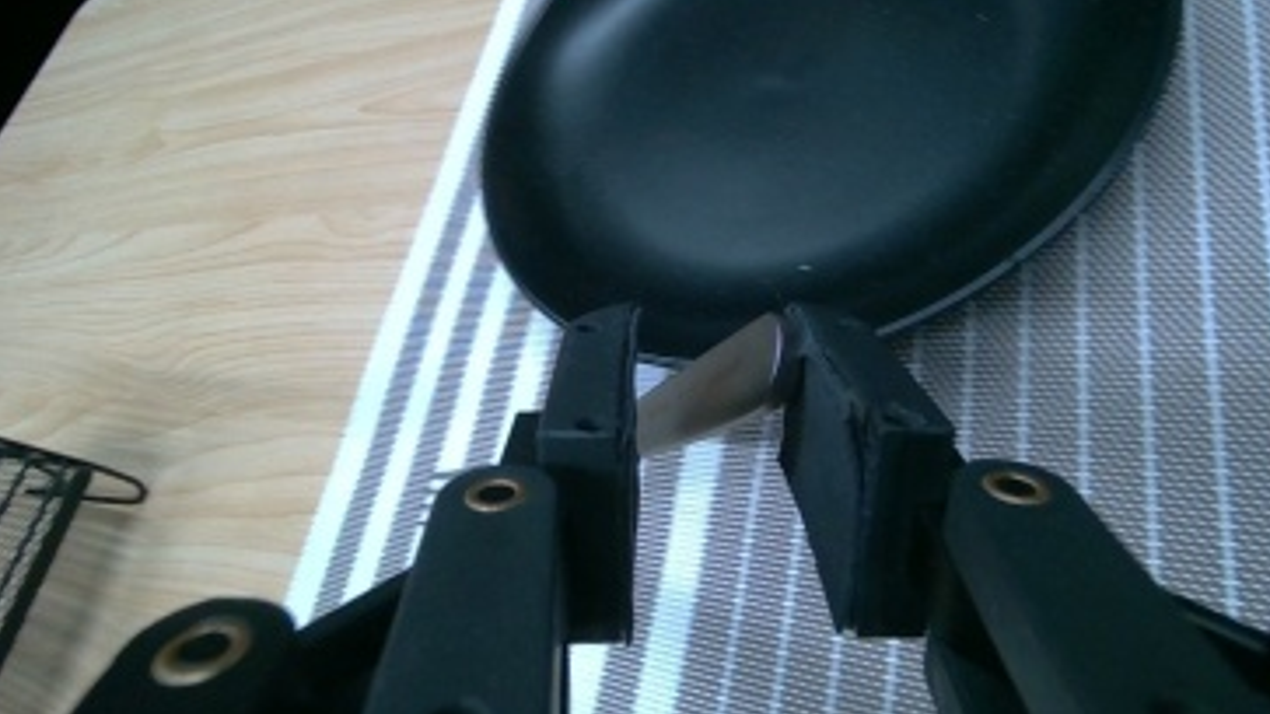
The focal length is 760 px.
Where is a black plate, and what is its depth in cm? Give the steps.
Position in the image: (827, 92)
Edges: (488, 126), (1138, 126)
Size in the image = 1138 - 488 = 650 px
True size ≈ 20.1 cm
Depth = focal length * true size / size in the image = 760 * 20.1 / 650 = 23.5 cm
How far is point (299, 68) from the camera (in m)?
0.417
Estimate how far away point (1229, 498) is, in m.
0.159
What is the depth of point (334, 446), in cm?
28.2
